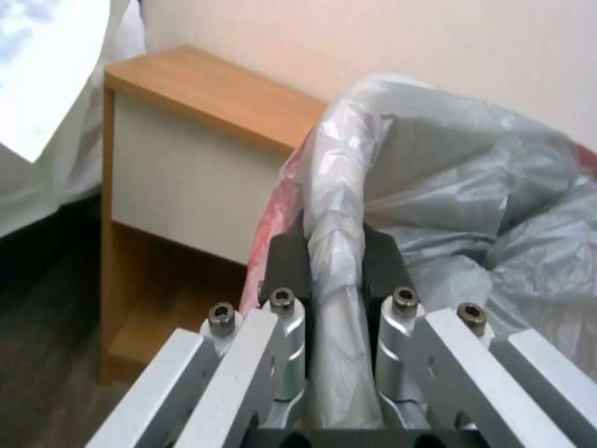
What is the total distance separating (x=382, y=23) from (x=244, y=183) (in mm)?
434

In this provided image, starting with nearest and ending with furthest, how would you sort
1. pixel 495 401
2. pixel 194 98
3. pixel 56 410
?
pixel 495 401 → pixel 194 98 → pixel 56 410

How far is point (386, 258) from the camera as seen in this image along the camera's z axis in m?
0.108

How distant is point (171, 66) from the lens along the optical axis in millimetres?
492

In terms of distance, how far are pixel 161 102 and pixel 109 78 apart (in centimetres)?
6.5

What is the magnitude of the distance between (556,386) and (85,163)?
21.74 inches

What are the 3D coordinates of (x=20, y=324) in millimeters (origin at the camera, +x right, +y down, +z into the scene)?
(-525, 142, 570)

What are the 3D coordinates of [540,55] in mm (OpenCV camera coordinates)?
(519, -273, 648)

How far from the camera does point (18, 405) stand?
483mm

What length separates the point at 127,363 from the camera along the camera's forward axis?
21.57 inches

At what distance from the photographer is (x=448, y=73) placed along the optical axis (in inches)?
26.19

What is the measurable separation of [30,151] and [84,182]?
34.4 cm

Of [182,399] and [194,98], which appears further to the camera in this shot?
[194,98]

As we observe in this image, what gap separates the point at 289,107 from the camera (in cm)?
54.5

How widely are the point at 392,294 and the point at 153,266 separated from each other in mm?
677

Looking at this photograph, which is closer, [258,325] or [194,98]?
[258,325]

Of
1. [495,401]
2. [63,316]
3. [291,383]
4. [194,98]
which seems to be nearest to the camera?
[495,401]

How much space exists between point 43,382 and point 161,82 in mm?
442

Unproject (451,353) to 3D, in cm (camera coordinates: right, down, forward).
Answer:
(3.5, 2.2, 7.0)

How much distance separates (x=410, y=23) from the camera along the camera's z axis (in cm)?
63.7

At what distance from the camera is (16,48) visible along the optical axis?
152mm

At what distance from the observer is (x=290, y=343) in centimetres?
8.8

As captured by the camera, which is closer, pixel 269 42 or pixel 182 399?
pixel 182 399
